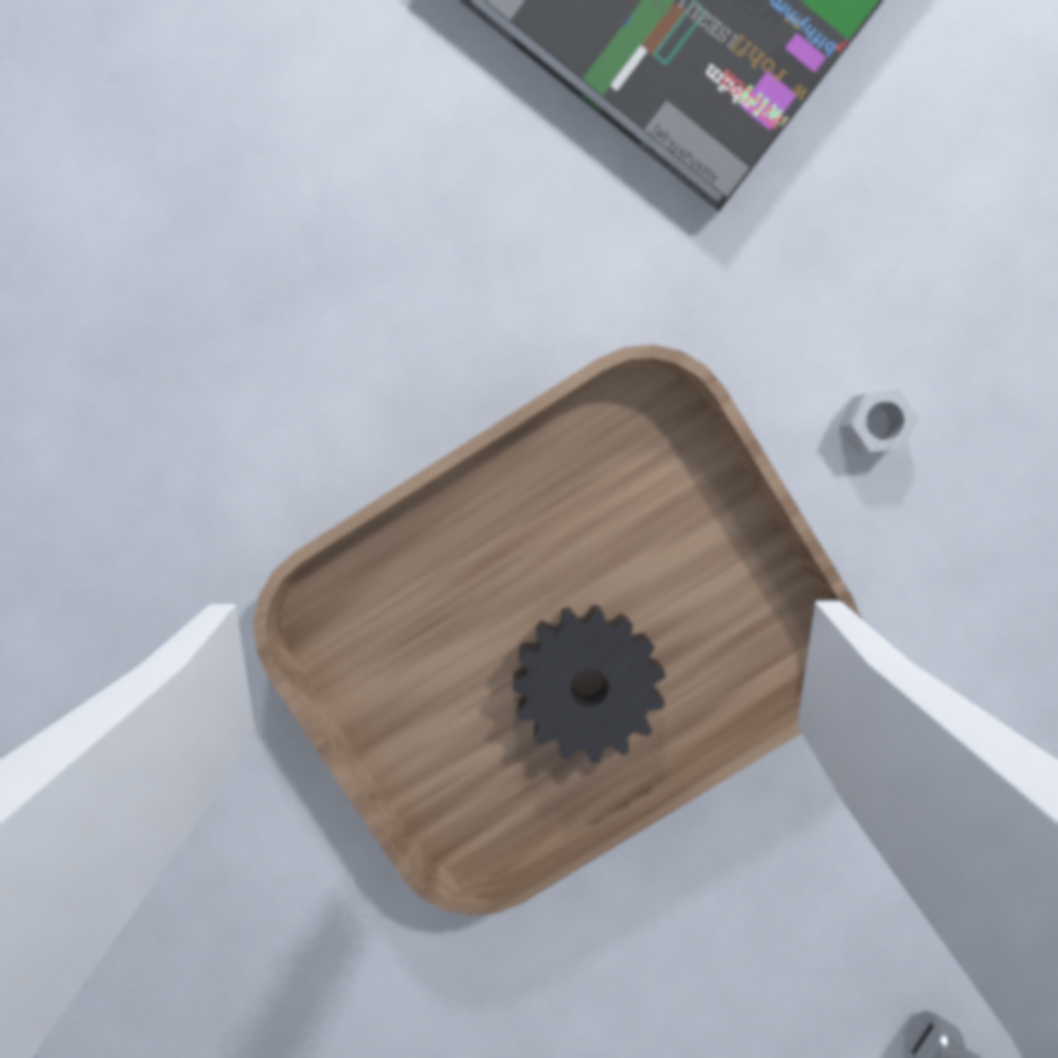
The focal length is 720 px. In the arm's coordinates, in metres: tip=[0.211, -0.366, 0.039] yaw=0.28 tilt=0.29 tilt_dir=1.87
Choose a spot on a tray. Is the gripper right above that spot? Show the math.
Tray: pixel (507, 558)
Going straight down, the gripper lands at: (528, 572)
Gap right in the picture ≈ -0.007 m
Gap up in the picture ≈ 0.005 m
Picture right, in the arm's axes = (cos(yaw), sin(yaw)) = (cos(0.28), sin(0.28)) = (0.961, 0.276)
Picture up, in the arm's axes = (-sin(yaw), cos(yaw)) = (-0.276, 0.961)
Move = gap right × picture right + gap up × picture up = -0.007 × (0.961, 0.276) + 0.005 × (-0.276, 0.961) = (-0.008, 0.003) m
New position = tip + move = (0.211, -0.366) + (-0.008, 0.003) = (0.203, -0.363) m
Length of the move = √((-0.008)² + 0.003²) = 0.009 m
Lined up (within 0.02 m)? 0.009 < 0.02, so yes
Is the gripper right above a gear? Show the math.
Gear: pixel (596, 709)
Going straight down, the gripper lands at: (528, 572)
Gap right in the picture ≈ 0.022 m
Gap up in the picture ≈ -0.044 m
Picture right, in the arm's axes = (cos(yaw), sin(yaw)) = (cos(0.28), sin(0.28)) = (0.961, 0.276)
Picture up, in the arm's axes = (-sin(yaw), cos(yaw)) = (-0.276, 0.961)
Move = gap right × picture right + gap up × picture up = 0.022 × (0.961, 0.276) + (-0.044) × (-0.276, 0.961) = (0.033, -0.036) m
New position = tip + move = (0.211, -0.366) + (0.033, -0.036) = (0.244, -0.402) m
Length of the move = √(0.033² + (-0.036)²) = 0.049 m
Lined up (within 0.02 m)? 0.049 ≥ 0.02, so no
